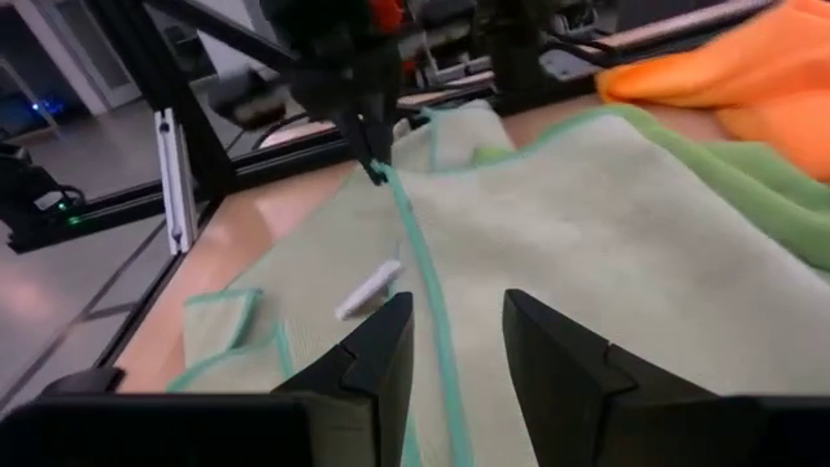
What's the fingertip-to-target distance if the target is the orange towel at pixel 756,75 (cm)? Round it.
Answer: 33
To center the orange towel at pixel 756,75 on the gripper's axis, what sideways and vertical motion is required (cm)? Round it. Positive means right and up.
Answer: (23, 6)
